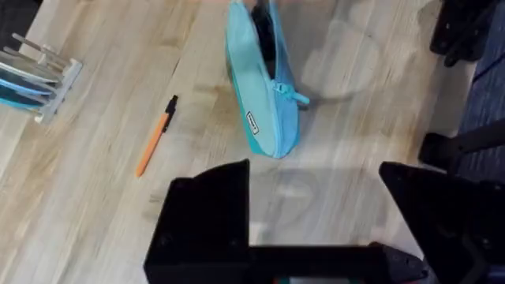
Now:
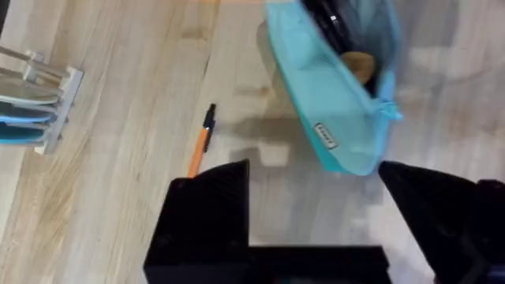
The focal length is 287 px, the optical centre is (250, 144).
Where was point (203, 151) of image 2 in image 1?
[163, 131]
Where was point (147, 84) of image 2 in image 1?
[128, 77]
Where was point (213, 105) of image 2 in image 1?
[176, 96]
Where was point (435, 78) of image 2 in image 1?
[348, 90]
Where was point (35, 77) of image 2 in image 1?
[46, 65]
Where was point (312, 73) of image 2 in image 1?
[241, 73]
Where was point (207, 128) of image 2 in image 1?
[168, 114]
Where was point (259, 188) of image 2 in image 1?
[201, 164]
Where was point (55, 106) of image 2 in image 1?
[56, 87]
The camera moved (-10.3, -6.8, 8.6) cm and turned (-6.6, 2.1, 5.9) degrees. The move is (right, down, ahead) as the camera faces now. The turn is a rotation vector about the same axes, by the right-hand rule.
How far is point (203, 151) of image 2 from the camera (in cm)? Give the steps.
Match in image 1: (163, 131)
Lens distortion: small
Without the rotation = (163, 131) rotated by (6.6, -2.1, -5.9) degrees = (148, 107)
Shift in x = 148 - 203 = -55 px
Pixels from centre = 148 - 250 = -102 px
Depth = (focal length * move right - pixels from centre * move ahead) / shift = (287 * (-10.3) - (-102) * 8.6) / (-55) = (-2956.1 - (-877.2)) / (-55) = -2078.9 / (-55) = 37.8 cm
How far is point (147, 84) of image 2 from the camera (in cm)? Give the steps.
Match in image 1: (128, 77)
Lens distortion: small
Without the rotation = (128, 77) rotated by (6.6, -2.1, -5.9) degrees = (103, 54)
Shift in x = 103 - 147 = -44 px
Pixels from centre = 103 - 250 = -147 px
Depth = (focal length * move right - pixels from centre * move ahead) / shift = (287 * (-10.3) - (-147) * 8.6) / (-44) = (-2956.1 - (-1264.2)) / (-44) = -1691.9 / (-44) = 38.5 cm
